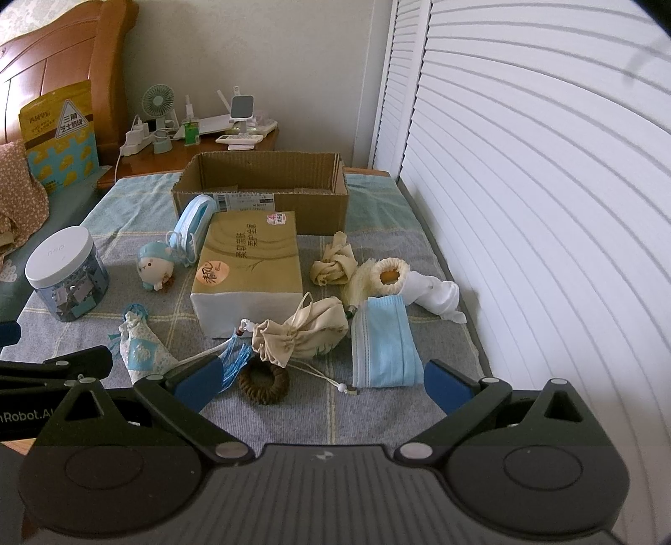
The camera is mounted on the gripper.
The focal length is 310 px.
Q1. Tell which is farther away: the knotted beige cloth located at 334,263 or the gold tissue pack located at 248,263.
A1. the knotted beige cloth

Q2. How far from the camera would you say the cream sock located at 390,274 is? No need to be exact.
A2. approx. 34 cm

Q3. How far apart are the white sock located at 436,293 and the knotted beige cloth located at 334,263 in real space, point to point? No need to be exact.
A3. approx. 11 cm

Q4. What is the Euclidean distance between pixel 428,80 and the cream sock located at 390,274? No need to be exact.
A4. approx. 36 cm

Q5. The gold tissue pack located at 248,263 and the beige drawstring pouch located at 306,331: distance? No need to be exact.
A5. approx. 8 cm

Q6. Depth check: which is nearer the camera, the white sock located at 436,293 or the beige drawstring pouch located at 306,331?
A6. the beige drawstring pouch

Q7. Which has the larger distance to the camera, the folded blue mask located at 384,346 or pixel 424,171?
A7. pixel 424,171

